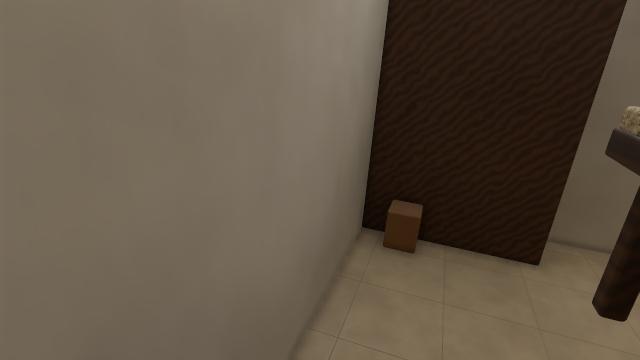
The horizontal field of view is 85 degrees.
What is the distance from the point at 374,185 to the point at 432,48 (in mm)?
629

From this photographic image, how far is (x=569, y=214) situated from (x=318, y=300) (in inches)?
51.06

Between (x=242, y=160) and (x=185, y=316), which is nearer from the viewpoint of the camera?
(x=185, y=316)

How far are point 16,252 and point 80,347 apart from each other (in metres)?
0.121

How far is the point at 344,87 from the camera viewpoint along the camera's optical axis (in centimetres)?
100.4

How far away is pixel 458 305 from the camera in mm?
1228

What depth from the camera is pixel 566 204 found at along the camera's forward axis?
163.8 centimetres

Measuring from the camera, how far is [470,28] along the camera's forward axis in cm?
131.0

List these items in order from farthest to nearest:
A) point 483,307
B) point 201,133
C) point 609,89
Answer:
point 609,89, point 483,307, point 201,133

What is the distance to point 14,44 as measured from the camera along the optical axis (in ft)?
0.766

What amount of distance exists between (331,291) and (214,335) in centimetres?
74.7

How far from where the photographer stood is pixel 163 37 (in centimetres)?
35.1

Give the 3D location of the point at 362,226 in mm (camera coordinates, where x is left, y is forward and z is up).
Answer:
(-209, 1722, -229)

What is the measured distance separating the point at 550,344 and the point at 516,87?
2.919ft

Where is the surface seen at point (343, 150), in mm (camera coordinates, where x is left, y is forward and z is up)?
(-75, 1122, 94)

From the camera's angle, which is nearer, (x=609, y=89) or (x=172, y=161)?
(x=172, y=161)

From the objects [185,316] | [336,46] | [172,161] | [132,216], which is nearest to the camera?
[132,216]

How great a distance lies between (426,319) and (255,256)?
0.761 meters

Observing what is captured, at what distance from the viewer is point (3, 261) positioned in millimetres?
250

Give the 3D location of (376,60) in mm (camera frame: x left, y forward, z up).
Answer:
(-220, 1362, 465)

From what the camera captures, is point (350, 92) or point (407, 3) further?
point (407, 3)

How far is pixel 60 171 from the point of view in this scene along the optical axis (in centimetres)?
27.8

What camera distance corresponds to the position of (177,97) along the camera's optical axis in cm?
38.5
